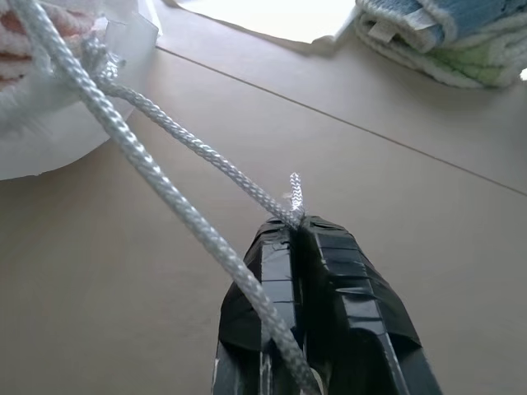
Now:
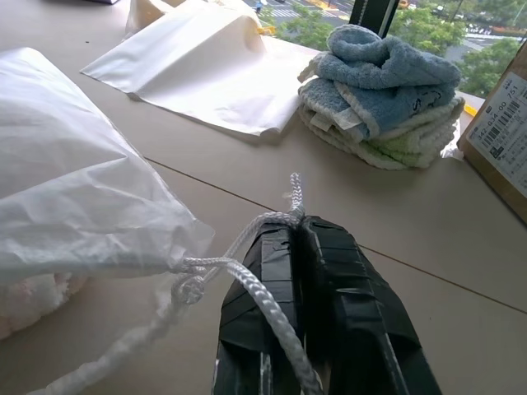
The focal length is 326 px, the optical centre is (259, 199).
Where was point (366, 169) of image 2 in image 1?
[434, 85]
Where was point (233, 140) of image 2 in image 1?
[280, 48]
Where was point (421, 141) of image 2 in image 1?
[506, 50]
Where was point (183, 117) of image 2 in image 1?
[223, 24]
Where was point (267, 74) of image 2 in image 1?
out of view
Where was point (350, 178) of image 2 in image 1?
[415, 93]
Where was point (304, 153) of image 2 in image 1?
[360, 66]
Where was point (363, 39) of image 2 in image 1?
out of view
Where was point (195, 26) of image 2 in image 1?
out of view
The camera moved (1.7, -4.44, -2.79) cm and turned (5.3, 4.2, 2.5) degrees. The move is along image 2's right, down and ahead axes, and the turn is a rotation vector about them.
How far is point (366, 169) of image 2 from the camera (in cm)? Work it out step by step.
Same point in image 1: (434, 85)
Lens distortion: small
Without the rotation = (434, 85) rotated by (-5.3, -4.2, -2.5) degrees = (396, 115)
Disparity in y = 115 - 169 = -54 px
Pixels from centre = 115 - 199 = -84 px
Depth = (focal length · move down - pixels from centre · move ahead) / disparity = (326 · (-4.44) - (-84) · (-2.79)) / (-54) = (-1447.44 - 234.36) / (-54) = -1681.8 / (-54) = 31.1 cm
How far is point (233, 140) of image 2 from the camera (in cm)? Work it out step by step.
Same point in image 1: (280, 48)
Lens distortion: small
Without the rotation = (280, 48) rotated by (-5.3, -4.2, -2.5) degrees = (250, 83)
Disparity in y = 83 - 140 = -57 px
Pixels from centre = 83 - 199 = -116 px
Depth = (focal length · move down - pixels from centre · move ahead) / disparity = (326 · (-4.44) - (-116) · (-2.79)) / (-57) = (-1447.44 - 323.64) / (-57) = -1771.08 / (-57) = 31.1 cm
